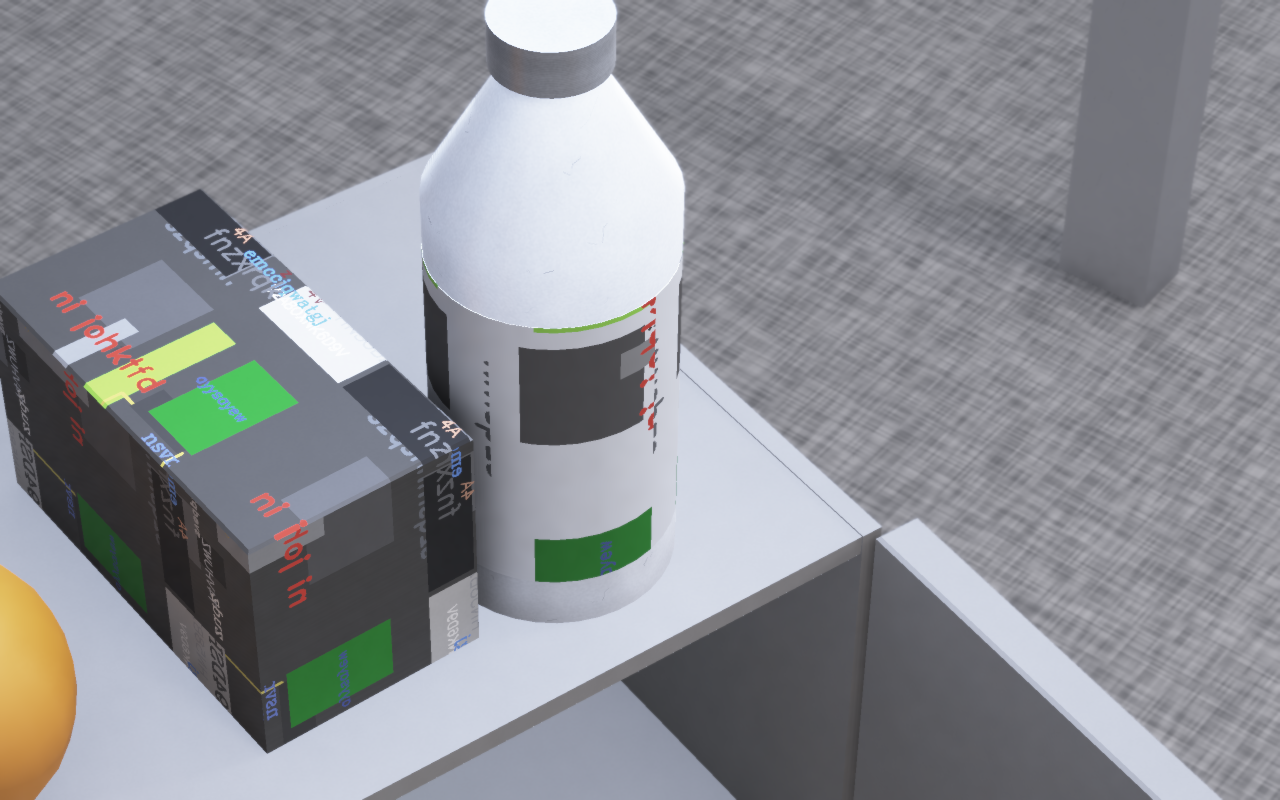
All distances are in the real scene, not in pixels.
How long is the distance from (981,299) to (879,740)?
186.9 centimetres

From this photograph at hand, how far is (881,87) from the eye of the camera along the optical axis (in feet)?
9.748

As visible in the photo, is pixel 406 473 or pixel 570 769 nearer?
pixel 406 473

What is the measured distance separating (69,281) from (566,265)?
0.144 metres

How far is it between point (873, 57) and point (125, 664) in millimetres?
2234

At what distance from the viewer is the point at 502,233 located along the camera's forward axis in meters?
0.762

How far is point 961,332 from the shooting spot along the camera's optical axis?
8.943 feet

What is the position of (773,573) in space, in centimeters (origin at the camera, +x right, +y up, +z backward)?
(3.5, -4.5, -85.5)

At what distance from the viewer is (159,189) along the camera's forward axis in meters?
2.851

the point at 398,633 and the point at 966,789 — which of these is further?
the point at 966,789

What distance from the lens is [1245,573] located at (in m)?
2.524

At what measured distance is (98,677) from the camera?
2.709 feet

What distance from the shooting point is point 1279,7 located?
10.070ft

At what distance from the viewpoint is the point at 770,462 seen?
88.6cm

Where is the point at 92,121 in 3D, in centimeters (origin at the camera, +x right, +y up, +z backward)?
(-48.6, 24.7, -292.0)

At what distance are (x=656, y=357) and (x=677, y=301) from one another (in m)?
0.015

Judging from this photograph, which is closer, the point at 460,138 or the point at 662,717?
the point at 460,138
